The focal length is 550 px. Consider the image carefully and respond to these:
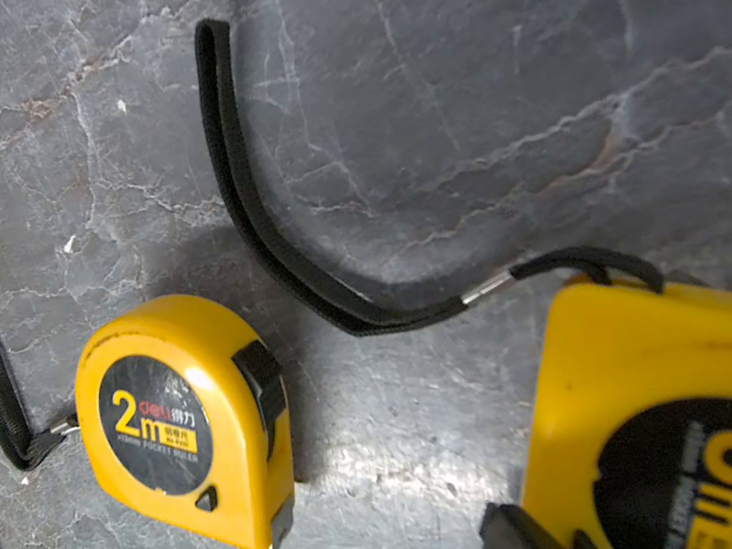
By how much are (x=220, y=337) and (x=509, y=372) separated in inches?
2.59

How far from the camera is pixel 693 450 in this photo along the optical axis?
0.10 m

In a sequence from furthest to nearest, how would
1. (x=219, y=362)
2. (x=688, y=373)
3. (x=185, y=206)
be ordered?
(x=185, y=206), (x=219, y=362), (x=688, y=373)

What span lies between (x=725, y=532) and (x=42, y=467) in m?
0.20

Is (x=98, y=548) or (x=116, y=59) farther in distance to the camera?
(x=98, y=548)

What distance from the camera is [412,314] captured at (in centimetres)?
12.9

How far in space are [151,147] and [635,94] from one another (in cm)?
11.5

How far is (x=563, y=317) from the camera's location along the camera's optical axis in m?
0.11

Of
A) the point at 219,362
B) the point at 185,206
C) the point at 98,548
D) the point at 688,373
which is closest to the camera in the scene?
the point at 688,373

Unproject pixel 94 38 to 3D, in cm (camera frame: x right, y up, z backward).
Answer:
(-8.0, 6.5, -14.5)

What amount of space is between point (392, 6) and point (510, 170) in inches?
1.65

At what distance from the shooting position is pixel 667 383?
0.333ft

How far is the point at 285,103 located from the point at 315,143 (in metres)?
0.01

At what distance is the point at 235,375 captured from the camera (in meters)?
0.12

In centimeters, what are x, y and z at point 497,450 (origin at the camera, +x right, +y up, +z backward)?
(2.7, -3.7, -13.8)

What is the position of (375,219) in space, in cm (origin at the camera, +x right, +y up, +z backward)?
(0.1, 1.2, -13.4)

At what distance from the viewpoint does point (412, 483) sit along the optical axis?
0.479 ft

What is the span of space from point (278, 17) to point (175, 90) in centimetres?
3.5

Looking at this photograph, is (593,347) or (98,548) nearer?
(593,347)

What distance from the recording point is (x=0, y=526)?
0.20 m

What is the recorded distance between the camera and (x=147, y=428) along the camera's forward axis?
0.437 feet

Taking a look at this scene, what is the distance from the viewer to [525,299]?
5.09 inches

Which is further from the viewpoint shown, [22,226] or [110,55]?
[22,226]
